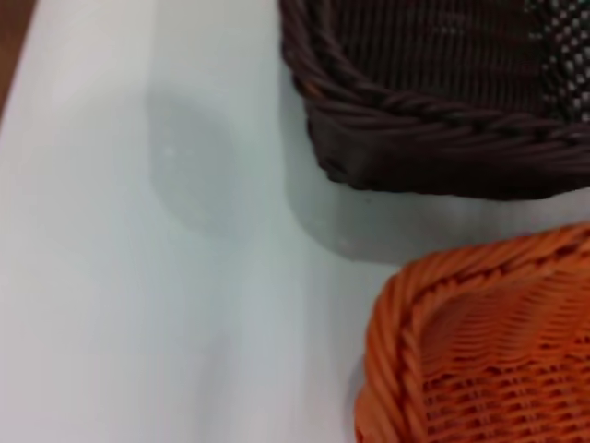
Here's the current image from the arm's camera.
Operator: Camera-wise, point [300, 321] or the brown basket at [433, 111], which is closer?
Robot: The brown basket at [433, 111] sits closer.
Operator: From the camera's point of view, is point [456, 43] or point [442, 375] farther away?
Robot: Point [456, 43] sits farther back.
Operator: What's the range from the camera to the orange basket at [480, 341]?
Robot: 0.246 m or so.
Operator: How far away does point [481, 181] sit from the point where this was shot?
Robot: Close to 0.249 m.
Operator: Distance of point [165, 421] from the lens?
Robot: Close to 0.214 m.
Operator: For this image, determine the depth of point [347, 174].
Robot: Its depth is about 0.252 m.
